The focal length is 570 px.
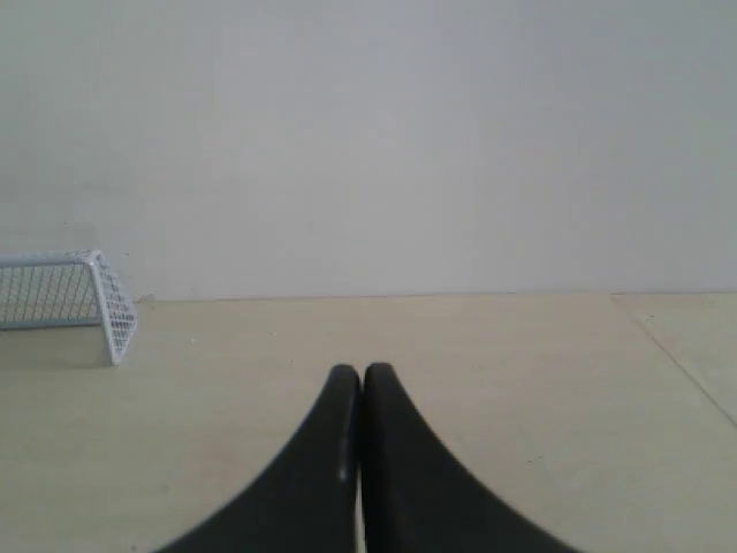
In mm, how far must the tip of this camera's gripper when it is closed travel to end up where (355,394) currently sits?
21

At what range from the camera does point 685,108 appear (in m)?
0.637

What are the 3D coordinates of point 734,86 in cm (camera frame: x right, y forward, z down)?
(40.4, 62.9, -18.2)

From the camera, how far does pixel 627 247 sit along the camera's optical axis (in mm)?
712

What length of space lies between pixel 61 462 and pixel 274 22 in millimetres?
445

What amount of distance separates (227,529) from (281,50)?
22.85 inches

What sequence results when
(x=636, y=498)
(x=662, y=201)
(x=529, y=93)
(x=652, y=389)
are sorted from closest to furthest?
(x=636, y=498) → (x=652, y=389) → (x=529, y=93) → (x=662, y=201)

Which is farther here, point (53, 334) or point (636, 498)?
point (53, 334)

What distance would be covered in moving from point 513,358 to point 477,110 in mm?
273

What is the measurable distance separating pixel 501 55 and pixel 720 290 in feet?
1.428

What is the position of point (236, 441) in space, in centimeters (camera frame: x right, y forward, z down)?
(-11.2, 49.2, 16.3)

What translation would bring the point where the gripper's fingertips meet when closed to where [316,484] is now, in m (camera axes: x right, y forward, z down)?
(-0.006, -0.047, -0.002)

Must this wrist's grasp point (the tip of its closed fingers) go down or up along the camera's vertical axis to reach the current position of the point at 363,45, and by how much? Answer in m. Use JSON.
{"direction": "up", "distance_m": 0.246}

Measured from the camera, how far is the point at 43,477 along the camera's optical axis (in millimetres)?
454

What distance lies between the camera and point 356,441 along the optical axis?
0.088m

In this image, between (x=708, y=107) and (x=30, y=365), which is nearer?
(x=30, y=365)

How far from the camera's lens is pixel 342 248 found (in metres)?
0.693

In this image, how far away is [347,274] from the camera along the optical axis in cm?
71.0

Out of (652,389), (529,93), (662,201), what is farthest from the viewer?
(662,201)

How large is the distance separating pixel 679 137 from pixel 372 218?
0.361 meters

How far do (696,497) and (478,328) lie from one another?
0.273 metres

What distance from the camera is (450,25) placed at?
58.5cm

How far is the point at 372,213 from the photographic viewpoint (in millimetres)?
675

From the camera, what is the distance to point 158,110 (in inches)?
23.93

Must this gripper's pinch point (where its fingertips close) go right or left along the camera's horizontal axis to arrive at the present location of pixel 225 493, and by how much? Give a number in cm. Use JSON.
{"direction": "left", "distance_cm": 10.9}

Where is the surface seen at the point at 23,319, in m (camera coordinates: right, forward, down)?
(-0.398, 0.665, 0.078)

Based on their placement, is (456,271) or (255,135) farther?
(456,271)
